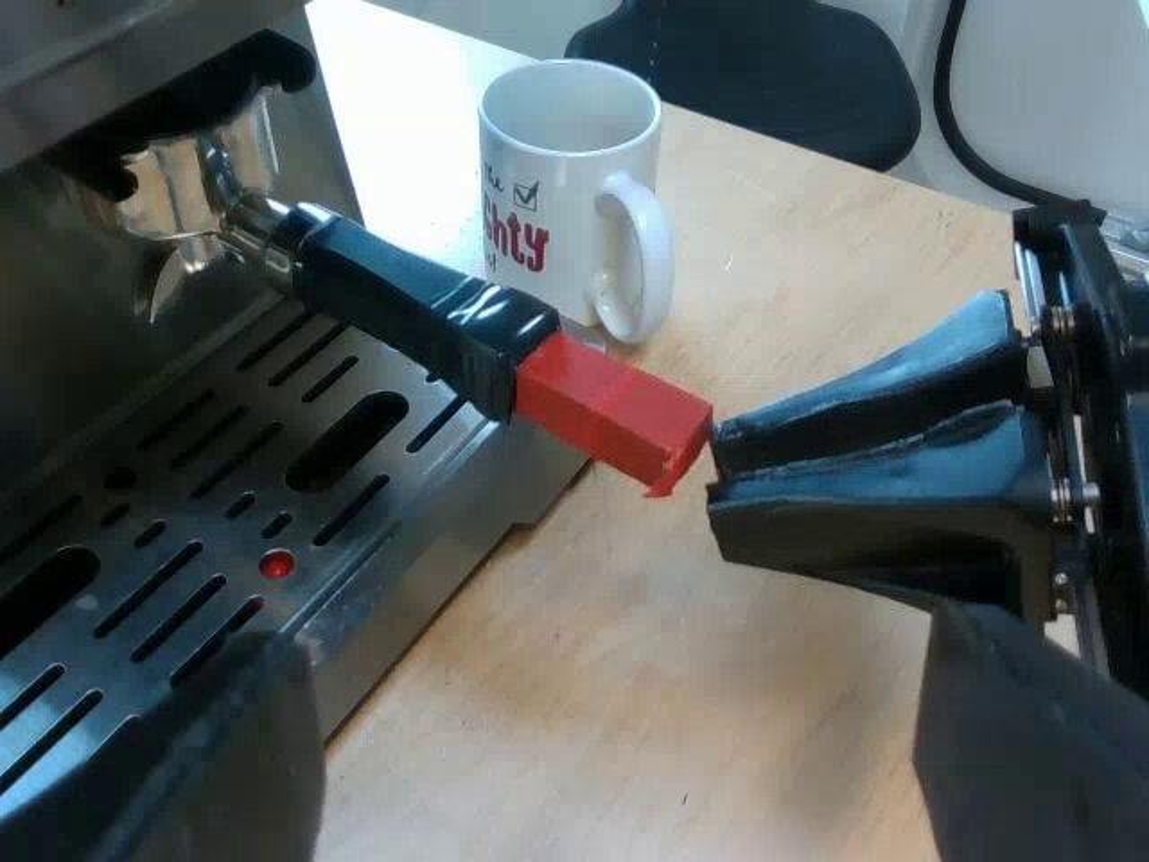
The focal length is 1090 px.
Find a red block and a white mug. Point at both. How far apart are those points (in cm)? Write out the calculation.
Red block: at (611, 410), depth ≈ 25.6 cm
White mug: at (571, 180), depth ≈ 45.6 cm
Difference in the image plane ≈ 10.6 cm
Depth difference = 45.6 - 25.6 = 20.0 cm
Total distance = sqrt(difference in the image plane^2 + depth difference^2) = sqrt(10.6^2 + 20.0^2) = 22.6 cm
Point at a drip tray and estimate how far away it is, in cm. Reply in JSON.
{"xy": [180, 539], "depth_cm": 35.2}
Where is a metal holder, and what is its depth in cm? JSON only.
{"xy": [180, 189], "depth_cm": 28.7}
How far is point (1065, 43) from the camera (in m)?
1.266
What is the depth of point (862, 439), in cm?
24.8
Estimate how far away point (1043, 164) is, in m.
1.362
